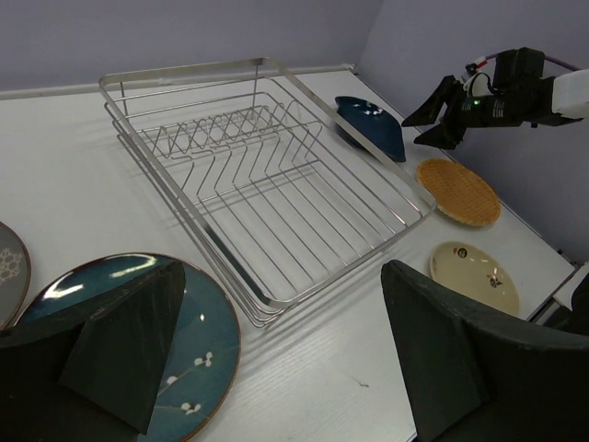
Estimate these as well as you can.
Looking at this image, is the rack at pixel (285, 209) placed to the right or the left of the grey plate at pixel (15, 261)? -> Right
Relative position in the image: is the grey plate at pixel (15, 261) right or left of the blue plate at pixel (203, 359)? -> Left
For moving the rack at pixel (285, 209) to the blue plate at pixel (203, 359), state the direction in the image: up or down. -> Down
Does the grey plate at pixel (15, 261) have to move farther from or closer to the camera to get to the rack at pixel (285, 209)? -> Farther
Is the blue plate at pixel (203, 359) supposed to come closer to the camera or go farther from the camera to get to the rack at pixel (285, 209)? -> Farther
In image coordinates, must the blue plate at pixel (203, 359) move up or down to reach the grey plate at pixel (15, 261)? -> Up
